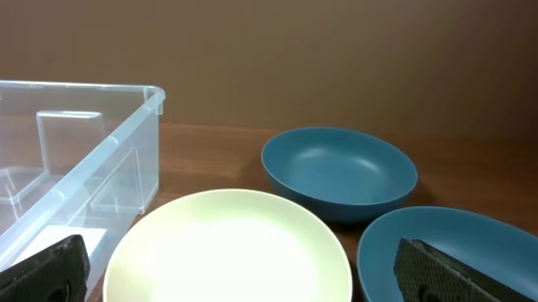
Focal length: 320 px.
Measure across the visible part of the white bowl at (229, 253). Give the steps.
True span ≈ 20.3 cm
Opposite edges: (115, 251), (343, 251)
Apparent span = 343 − 115 = 228 px
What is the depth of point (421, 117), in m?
0.61
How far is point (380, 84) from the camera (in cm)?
58.7
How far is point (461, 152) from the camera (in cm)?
55.3
